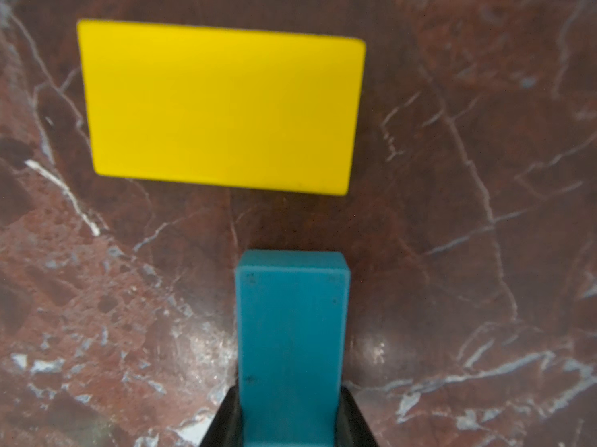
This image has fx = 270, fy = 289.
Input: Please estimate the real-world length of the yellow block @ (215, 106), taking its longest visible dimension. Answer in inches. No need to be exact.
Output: 2 inches
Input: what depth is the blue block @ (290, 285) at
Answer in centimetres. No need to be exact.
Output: 7 centimetres
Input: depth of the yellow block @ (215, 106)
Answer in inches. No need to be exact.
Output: 2 inches
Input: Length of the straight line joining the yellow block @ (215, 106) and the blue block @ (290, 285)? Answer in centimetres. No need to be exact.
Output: 4 centimetres
